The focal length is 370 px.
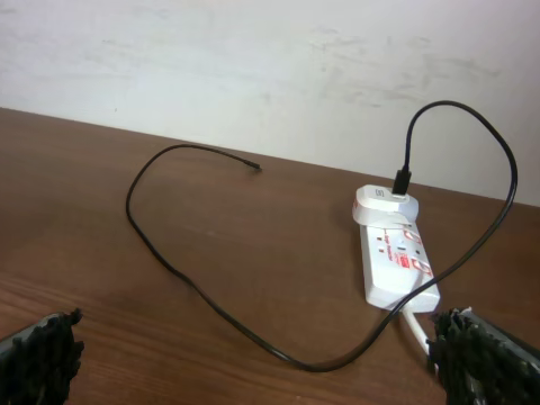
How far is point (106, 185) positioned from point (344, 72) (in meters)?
0.376

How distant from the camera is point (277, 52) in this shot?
0.547 meters

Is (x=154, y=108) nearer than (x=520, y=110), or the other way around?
(x=520, y=110)

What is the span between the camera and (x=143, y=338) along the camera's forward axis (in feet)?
0.927

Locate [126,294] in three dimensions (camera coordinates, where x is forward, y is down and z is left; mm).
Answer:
(319, 82, 128)

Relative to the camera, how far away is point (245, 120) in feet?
1.984

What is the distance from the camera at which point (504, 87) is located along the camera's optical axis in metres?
0.521

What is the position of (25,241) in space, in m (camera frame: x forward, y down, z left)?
(0.358, 0.040, 0.250)

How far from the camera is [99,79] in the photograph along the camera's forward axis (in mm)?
609

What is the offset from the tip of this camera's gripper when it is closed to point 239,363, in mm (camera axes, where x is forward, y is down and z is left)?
(181, 88, 18)

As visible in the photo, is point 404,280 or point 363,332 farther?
point 404,280

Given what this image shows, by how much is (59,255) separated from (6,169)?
22.3cm

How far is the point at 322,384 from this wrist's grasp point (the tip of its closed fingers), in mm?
208

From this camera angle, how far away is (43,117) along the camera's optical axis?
2.130 feet

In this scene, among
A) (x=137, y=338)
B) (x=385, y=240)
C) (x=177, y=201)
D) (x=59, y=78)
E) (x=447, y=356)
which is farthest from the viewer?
(x=59, y=78)

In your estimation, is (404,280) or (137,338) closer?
(137,338)

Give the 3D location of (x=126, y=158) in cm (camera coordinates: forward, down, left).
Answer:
(55.2, -6.9, 22.1)

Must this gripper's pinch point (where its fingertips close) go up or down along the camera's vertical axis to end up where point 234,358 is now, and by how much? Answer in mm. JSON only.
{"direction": "down", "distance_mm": 85}

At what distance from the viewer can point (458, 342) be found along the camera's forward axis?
83 millimetres

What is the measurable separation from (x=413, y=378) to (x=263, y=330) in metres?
0.122

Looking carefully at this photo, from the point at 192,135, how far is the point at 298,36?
0.780 ft

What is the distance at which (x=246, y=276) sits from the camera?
1.186 feet

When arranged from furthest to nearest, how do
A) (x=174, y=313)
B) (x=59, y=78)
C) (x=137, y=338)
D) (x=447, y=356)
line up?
(x=59, y=78)
(x=174, y=313)
(x=137, y=338)
(x=447, y=356)

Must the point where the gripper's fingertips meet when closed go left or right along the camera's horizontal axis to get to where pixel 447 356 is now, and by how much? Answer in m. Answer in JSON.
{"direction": "right", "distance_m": 0.047}

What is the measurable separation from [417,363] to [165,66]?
534mm

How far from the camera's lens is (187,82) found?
589 mm

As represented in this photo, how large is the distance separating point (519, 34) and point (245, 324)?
506 millimetres
